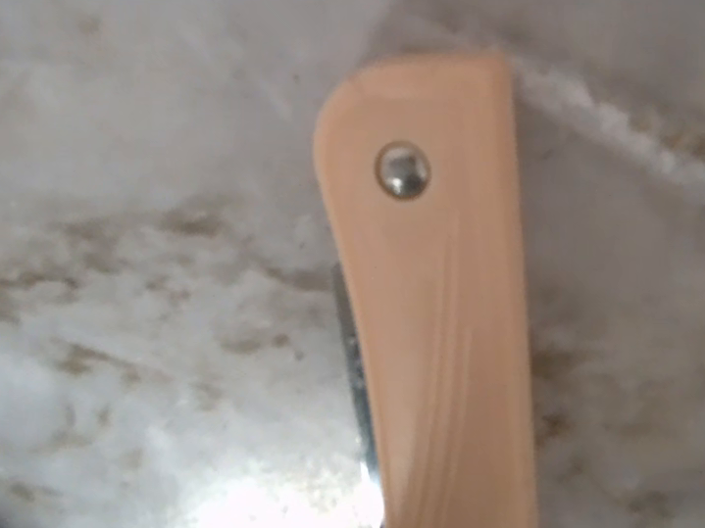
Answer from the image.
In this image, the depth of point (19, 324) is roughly 10.2 centimeters.
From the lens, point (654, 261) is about 7.4 centimeters away.
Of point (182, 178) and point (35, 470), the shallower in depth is point (182, 178).
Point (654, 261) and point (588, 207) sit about 1.0 centimeters from each other.
